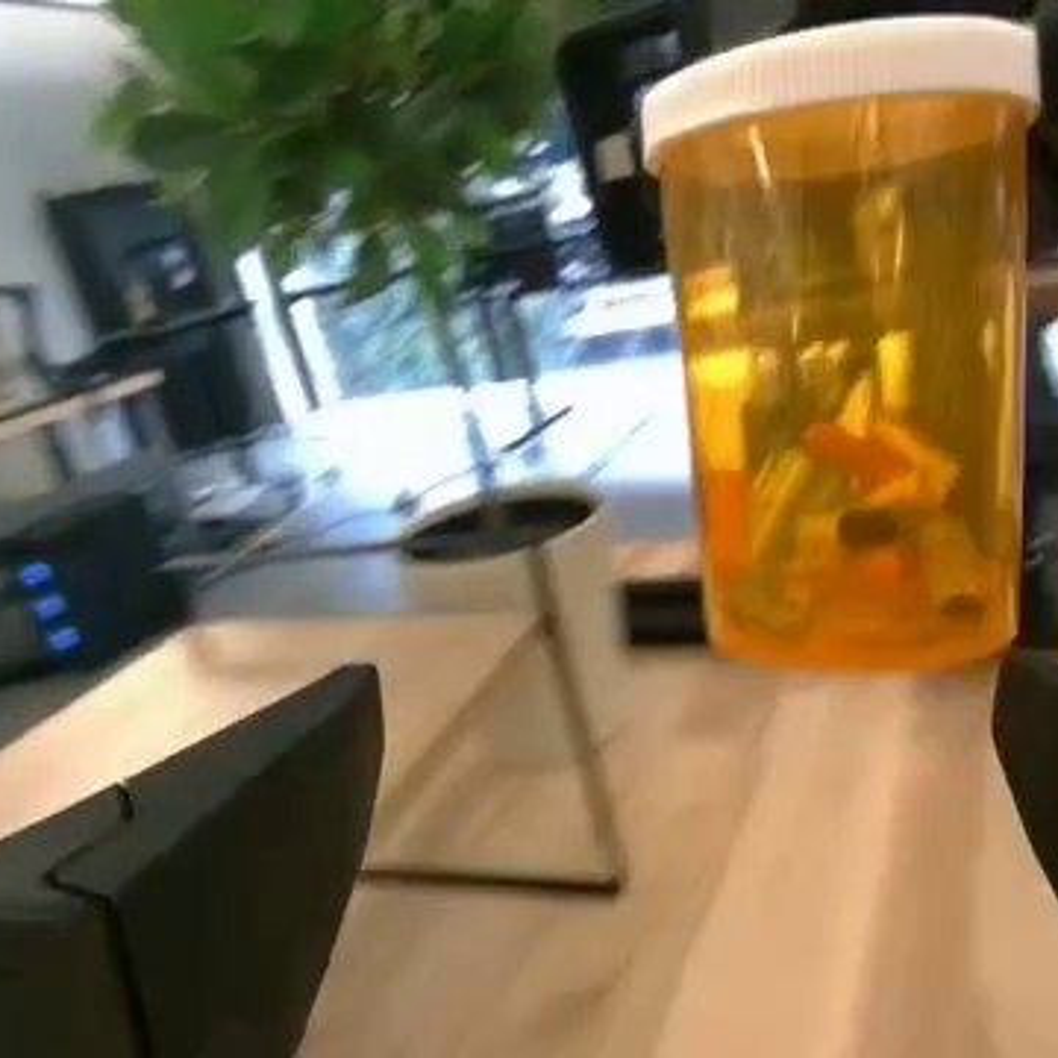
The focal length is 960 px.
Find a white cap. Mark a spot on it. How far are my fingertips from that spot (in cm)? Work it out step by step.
Where the fingertips would meet: at (685, 704), depth ≈ 11.0 cm
White cap: at (924, 54), depth ≈ 9.3 cm
Forward = object depth − fingertip depth = 9.3 − 11.0 = -1.7 cm
Right of the fingertips ≈ 2.2 cm
Down from the fingertips ≈ -6.7 cm
Straight-line distance = √(forward² + right² + down²) = √((-1.7)² + 2.2² + (-6.7)²) = 7.3 cm
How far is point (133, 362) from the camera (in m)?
3.831
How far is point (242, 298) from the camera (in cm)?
422.6
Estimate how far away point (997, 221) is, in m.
0.099
